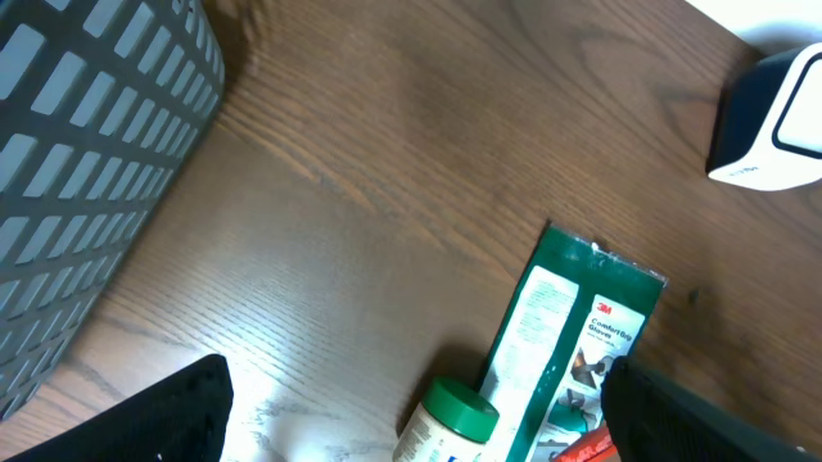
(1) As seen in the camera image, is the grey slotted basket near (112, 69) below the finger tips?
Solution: No
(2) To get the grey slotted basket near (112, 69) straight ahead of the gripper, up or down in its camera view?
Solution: Up
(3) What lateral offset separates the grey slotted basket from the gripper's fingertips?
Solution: 136 mm left
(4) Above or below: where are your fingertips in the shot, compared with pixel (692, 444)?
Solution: Above
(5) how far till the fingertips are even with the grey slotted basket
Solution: 129 mm
